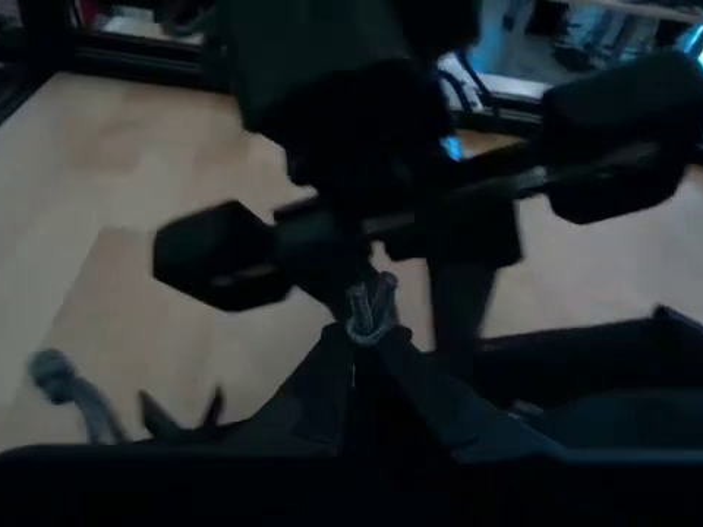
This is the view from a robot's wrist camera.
Checking: how far is the spot at pixel (x=188, y=161) from my camera right now? (in centimetres) 38.1 centimetres
What is the distance between the camera and the spot at pixel (x=598, y=53)? (in centimetres) 357.7 centimetres
Who's closer to the camera, the spot at pixel (x=110, y=125) or the spot at pixel (x=37, y=293)? The spot at pixel (x=37, y=293)
Farther one, the spot at pixel (x=226, y=347) or the spot at pixel (x=325, y=78)? The spot at pixel (x=226, y=347)
What's the camera depth reading for the spot at pixel (x=103, y=114)? (in centimetres) 40.6 centimetres
Kindly provide the distance between the spot at pixel (x=325, y=78) and the spot at pixel (x=188, y=161). (in centimetres) 29.5 centimetres
What's the length of the vector from the spot at pixel (x=110, y=125) to the spot at pixel (x=226, y=347)? (in centimetres) 25.7 centimetres
